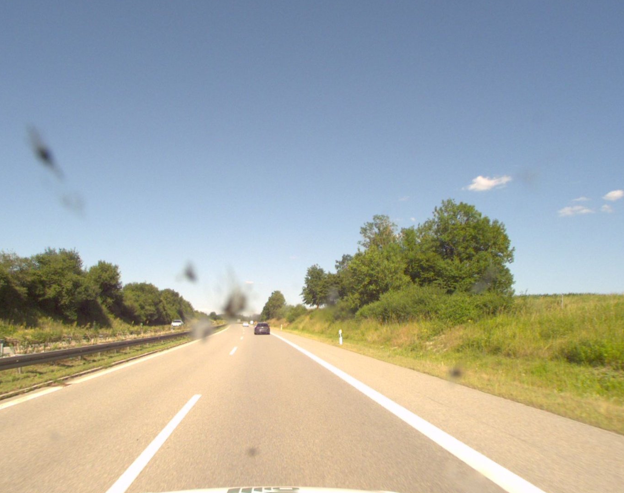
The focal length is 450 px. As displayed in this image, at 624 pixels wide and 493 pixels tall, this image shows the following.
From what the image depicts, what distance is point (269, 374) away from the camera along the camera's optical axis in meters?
12.3

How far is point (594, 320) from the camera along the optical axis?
16758mm

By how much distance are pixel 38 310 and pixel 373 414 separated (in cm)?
5182

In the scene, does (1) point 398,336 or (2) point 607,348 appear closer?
(2) point 607,348

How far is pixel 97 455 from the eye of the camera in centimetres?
458

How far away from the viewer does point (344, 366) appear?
1422cm

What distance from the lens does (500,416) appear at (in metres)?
6.83

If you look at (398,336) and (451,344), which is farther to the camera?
(398,336)

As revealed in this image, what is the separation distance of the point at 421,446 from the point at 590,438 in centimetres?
213

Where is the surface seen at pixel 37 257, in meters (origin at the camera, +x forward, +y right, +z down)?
(49.98, -32.77, 1.18)

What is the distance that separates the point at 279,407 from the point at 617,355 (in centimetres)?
1012

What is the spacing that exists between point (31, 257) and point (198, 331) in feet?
78.2

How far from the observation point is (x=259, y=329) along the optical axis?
161 feet

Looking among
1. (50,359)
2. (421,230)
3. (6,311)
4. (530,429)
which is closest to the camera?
(530,429)

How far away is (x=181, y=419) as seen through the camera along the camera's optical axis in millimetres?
6436

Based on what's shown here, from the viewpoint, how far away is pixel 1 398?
8107 mm

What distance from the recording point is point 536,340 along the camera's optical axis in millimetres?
16379

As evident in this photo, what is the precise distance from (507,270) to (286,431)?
6140cm

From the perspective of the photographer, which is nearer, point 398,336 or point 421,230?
point 398,336

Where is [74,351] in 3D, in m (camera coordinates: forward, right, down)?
(13.28, -7.70, 3.30)

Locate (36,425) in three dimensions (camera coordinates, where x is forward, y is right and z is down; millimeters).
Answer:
(5936, -4159, 2624)

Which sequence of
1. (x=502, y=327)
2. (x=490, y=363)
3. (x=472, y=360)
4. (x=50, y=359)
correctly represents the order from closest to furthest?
(x=50, y=359) < (x=490, y=363) < (x=472, y=360) < (x=502, y=327)

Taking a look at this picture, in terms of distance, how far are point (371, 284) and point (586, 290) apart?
33.5 meters
